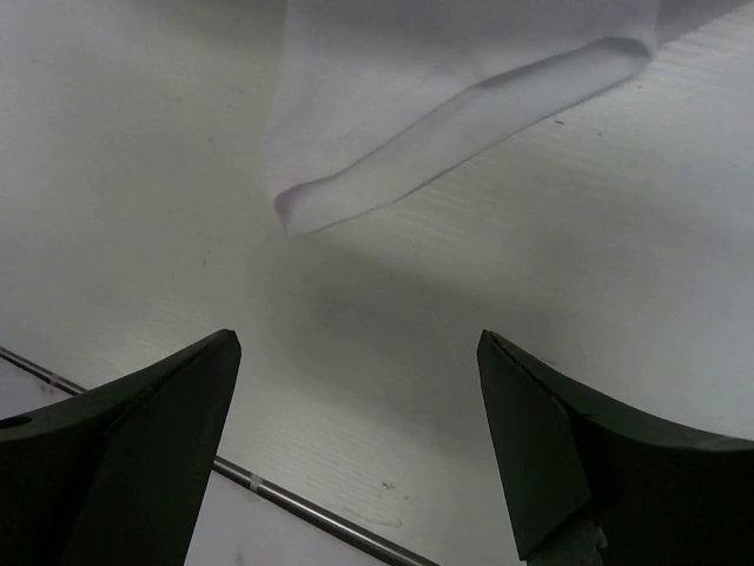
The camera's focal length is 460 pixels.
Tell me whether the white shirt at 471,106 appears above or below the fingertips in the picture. above
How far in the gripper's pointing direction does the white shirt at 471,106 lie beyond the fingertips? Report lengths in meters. 0.074m
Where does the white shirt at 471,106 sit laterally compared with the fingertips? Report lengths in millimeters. right by 40mm
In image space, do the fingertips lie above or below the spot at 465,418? above
